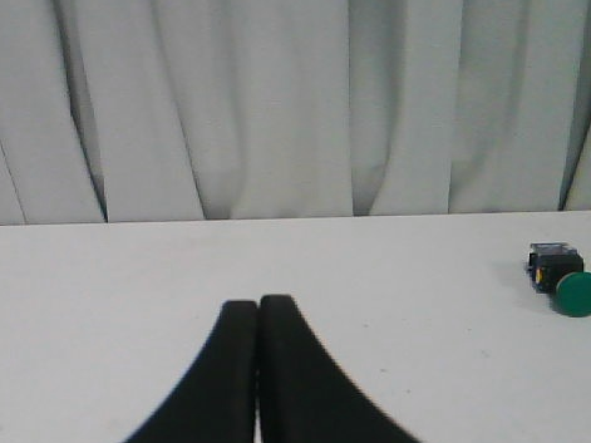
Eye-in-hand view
depth reading for point column 477, row 97 - 0.639 metres
point column 163, row 410 to point column 477, row 97 straight line - 0.615 metres
depth reading for point column 213, row 437 - 0.072 metres
camera range to point column 400, row 102 - 0.622 metres
point column 249, row 369 depth (from camera) - 0.094 metres
